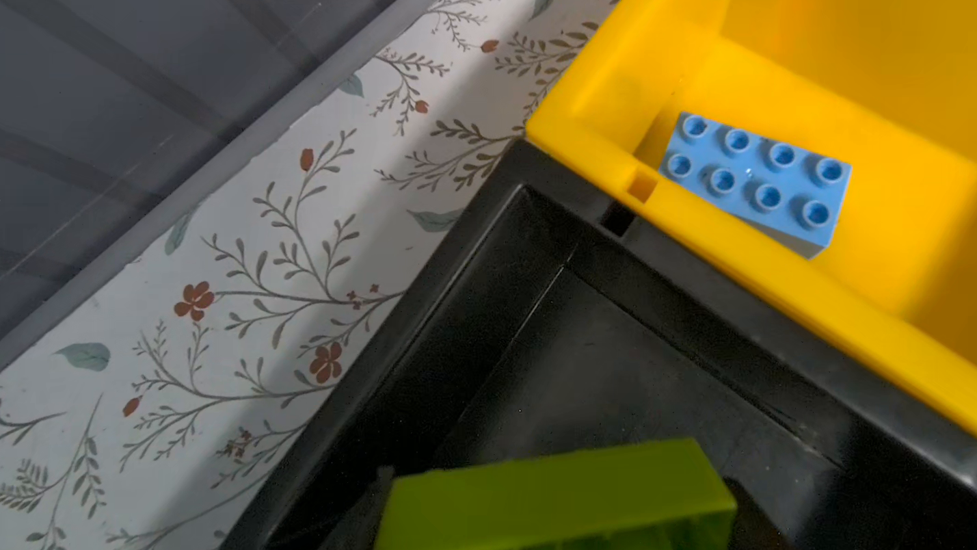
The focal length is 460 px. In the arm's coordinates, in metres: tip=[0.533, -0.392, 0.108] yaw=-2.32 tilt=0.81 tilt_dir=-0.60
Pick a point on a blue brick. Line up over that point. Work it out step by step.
Blue brick: at (773, 183)
Spot straight below the gripper: (586, 464)
Offset right in the image ~ 0.072 m
Offset up in the image ~ 0.089 m
Image right, in the arm's axes = (cos(yaw), sin(yaw)) = (cos(-2.32), sin(-2.32)) = (-0.681, -0.732)
Image up, in the arm's axes = (-sin(yaw), cos(yaw)) = (0.732, -0.681)
Move = offset right * image right + offset up * image up = 0.072 * (-0.681, -0.732) + 0.089 * (0.732, -0.681) = (0.016, -0.113) m
Target = tip + move = (0.533, -0.392) + (0.016, -0.113) = (0.549, -0.505) m
Distance to move = sqrt(0.016**2 + (-0.113)**2) = 0.114 m
Lined up before moving (within 0.02 m)? 0.114 >= 0.02, so no
